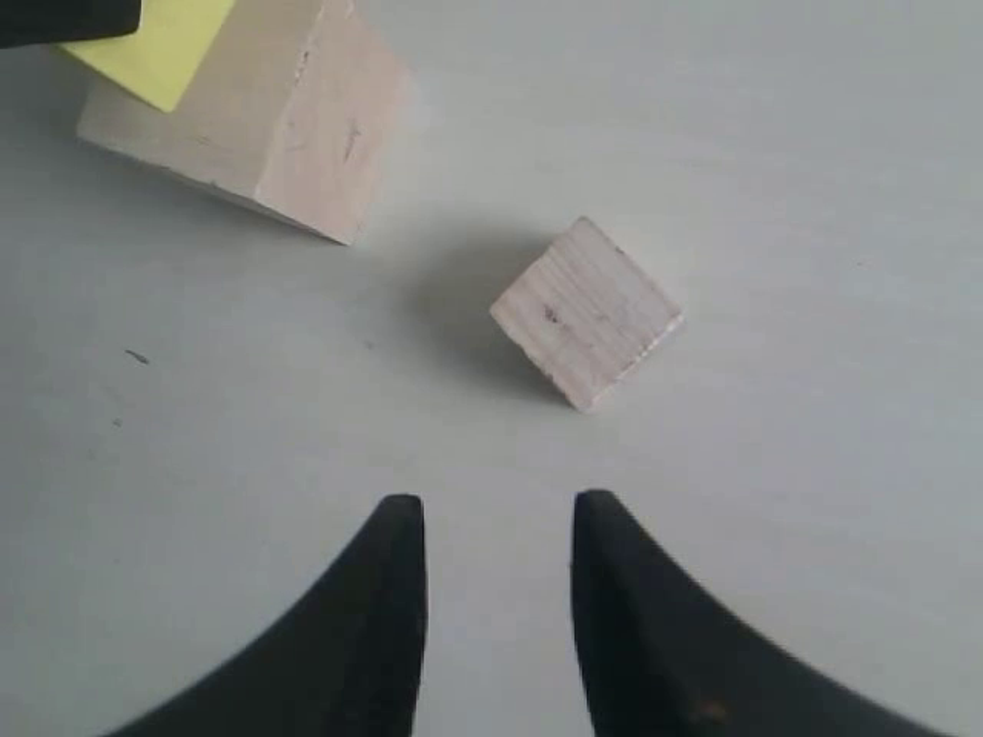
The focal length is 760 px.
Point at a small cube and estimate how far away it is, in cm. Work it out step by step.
Location: (589, 313)
Edges: (532, 263), (635, 366)
Span in the image = √((635 − 532)² + (366 − 263)²) = 146 px
Real span ≈ 5.1 cm
Depth = focal length × real span / span in the image = 760 × 5.1 / 146 = 26.5 cm
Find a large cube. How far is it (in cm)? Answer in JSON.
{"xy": [254, 117], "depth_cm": 26.2}
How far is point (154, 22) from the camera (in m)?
0.25
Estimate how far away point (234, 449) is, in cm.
34.6
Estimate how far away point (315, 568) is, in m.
0.33
